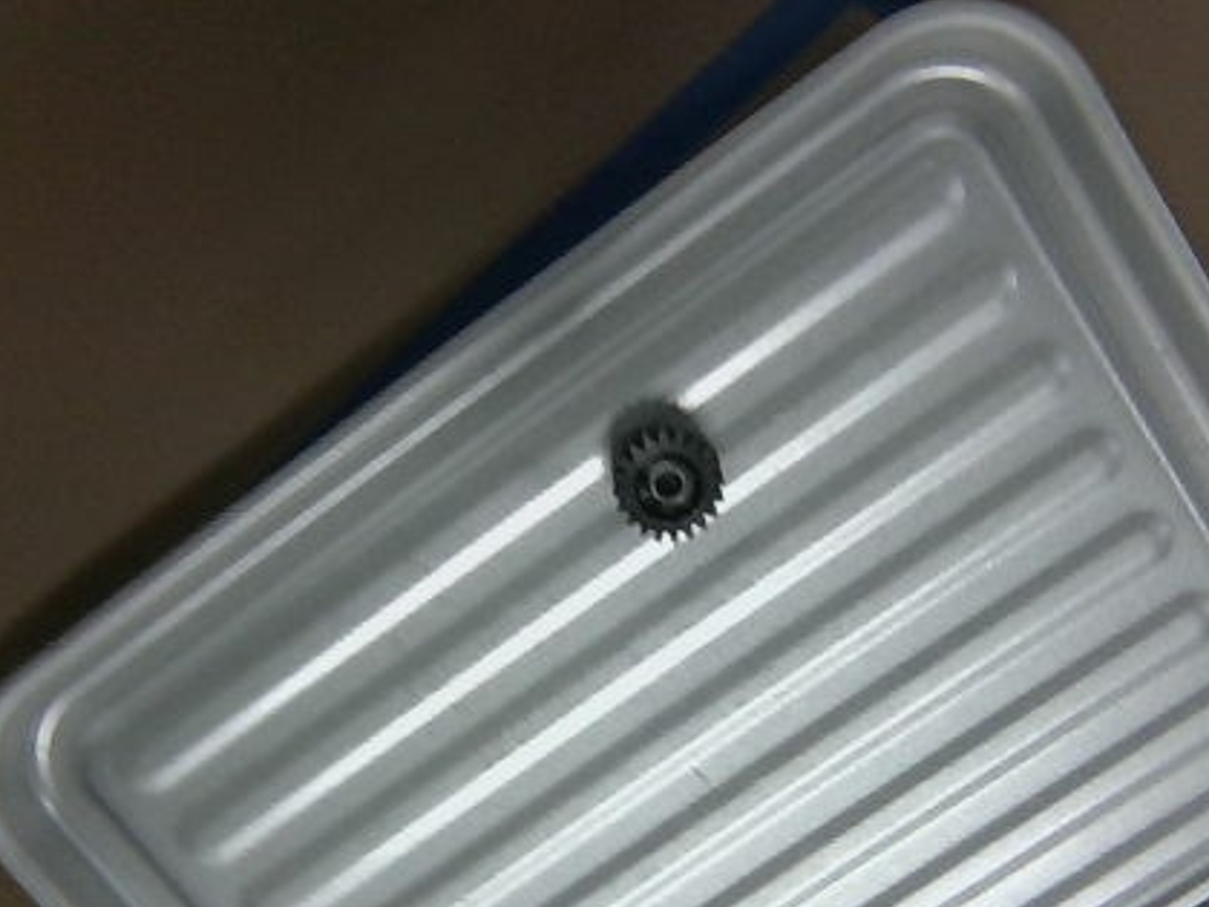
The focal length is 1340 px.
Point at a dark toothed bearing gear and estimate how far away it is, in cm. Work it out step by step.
Pixel: (666, 465)
Edges: (623, 432), (709, 518)
Apparent span = √((709 − 623)² + (518 − 432)²) = 122 px
Real span ≈ 2.5 cm
Depth = focal length × real span / apparent span = 1340 × 2.5 / 122 = 27.5 cm
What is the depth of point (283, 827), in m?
0.29
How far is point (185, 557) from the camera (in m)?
0.27
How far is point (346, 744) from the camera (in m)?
0.29
